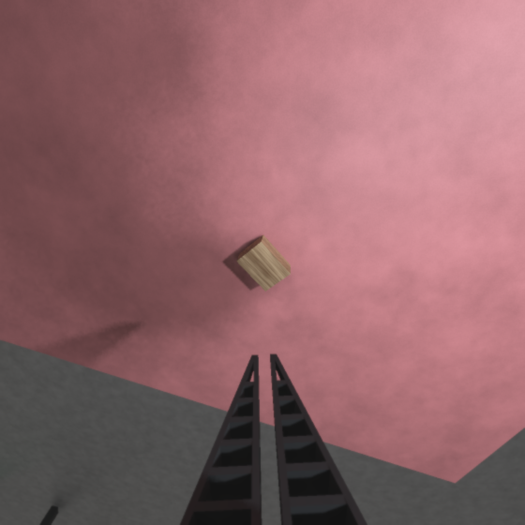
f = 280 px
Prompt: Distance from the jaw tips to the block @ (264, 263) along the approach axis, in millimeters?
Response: Around 125 millimeters

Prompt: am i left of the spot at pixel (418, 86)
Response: Yep

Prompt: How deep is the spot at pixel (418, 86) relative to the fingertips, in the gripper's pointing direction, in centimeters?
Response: Around 11.7 centimeters

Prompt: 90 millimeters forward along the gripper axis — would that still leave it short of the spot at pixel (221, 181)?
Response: Yep

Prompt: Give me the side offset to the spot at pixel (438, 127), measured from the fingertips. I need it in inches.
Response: Right by 5.7 inches

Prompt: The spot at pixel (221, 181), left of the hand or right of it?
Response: Left

